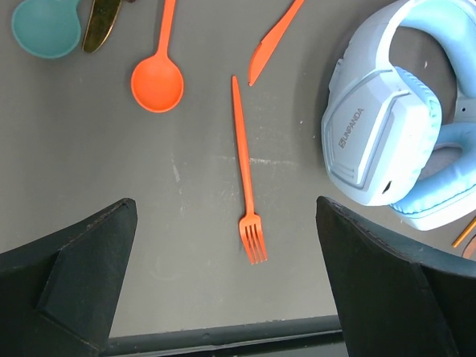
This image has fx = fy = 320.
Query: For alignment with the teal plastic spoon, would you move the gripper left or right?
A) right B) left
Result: B
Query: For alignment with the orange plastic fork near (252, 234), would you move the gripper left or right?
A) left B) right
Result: B
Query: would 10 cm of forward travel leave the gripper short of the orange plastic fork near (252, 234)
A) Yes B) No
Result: B
